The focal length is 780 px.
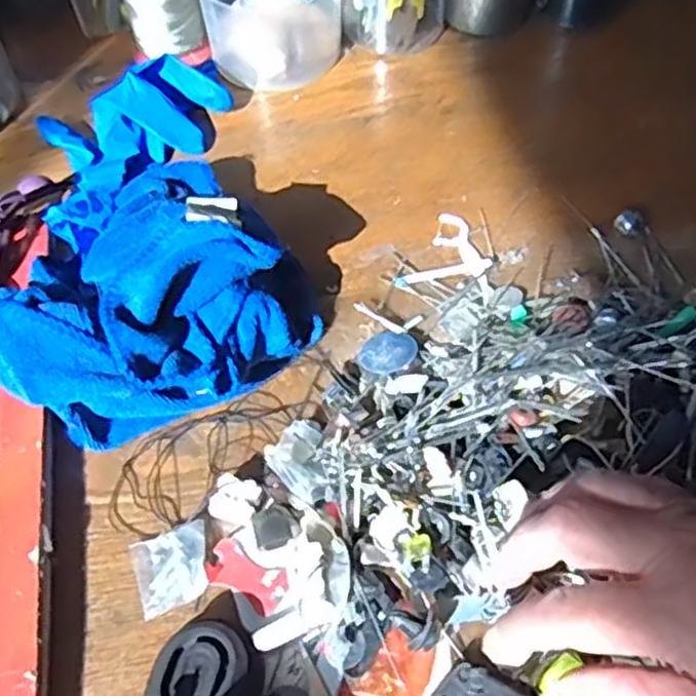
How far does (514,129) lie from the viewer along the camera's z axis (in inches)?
20.01

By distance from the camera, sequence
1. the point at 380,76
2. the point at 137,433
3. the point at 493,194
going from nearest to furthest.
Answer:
the point at 137,433 < the point at 493,194 < the point at 380,76

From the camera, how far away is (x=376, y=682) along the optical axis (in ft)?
1.014

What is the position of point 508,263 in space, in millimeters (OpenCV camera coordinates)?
(90, -48, 440)

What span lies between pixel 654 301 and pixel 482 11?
0.263m

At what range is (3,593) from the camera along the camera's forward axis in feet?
1.077

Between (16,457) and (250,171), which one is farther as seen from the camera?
(250,171)

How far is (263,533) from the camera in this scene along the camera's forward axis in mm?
351

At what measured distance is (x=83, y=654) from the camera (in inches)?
12.88

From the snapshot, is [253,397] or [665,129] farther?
[665,129]

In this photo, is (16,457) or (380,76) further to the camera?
(380,76)

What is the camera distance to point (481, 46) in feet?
1.839

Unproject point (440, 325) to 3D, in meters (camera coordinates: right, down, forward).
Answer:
(0.049, -0.012, 0.415)

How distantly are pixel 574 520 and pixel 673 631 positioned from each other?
0.045 m

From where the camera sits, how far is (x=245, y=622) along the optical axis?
12.88 inches

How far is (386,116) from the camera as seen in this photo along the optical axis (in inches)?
20.53

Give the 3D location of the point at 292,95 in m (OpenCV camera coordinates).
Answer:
(-0.039, -0.174, 0.537)

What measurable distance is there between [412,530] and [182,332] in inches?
5.40

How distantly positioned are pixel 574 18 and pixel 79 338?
1.361 feet

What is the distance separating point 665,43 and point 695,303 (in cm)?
25.1

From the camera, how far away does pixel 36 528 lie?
0.347m

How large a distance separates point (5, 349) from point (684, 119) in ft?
1.418

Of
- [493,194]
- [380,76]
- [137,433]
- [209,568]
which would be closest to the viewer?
[209,568]
